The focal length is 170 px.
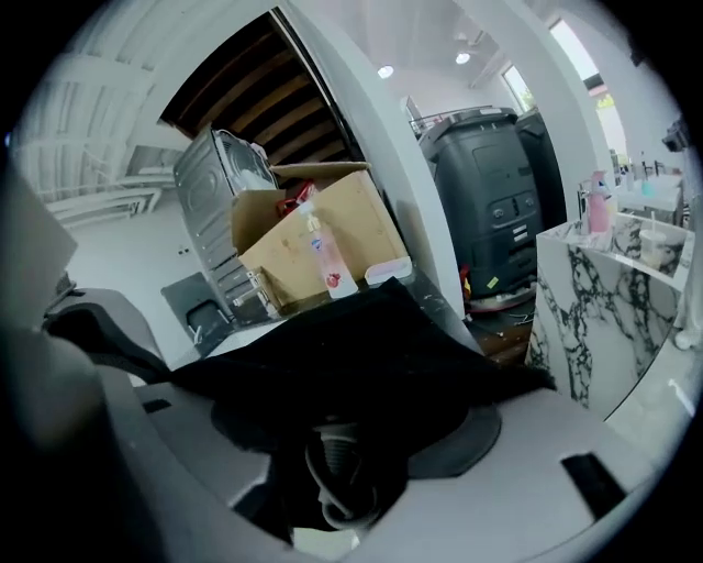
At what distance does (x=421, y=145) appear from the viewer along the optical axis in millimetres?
701

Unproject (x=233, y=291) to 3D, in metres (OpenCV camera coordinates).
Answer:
(-0.766, 0.087, 0.951)

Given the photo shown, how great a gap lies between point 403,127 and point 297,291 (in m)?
0.754

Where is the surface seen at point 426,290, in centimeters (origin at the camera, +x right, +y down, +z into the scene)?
(14.1, 2.3, 29.3)

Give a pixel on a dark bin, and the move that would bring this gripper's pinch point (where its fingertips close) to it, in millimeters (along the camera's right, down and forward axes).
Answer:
(493, 198), offset (677, -429, 484)

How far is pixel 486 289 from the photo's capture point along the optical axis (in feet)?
2.435

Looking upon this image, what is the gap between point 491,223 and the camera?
632 mm

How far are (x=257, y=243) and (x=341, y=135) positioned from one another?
6.120 feet

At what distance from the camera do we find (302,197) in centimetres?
68.7

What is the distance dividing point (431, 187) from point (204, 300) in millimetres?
2697

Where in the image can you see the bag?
[361,353]

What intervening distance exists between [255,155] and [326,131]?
91.2 cm

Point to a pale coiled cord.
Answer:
[330,485]

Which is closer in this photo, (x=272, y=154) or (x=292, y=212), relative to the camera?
(x=292, y=212)

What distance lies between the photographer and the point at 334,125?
1.386m

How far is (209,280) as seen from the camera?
6.524 feet

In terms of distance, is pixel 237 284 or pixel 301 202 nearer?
pixel 301 202

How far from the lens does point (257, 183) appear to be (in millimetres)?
901

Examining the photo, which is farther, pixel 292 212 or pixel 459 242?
pixel 459 242

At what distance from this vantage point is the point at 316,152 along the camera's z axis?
66.92 inches
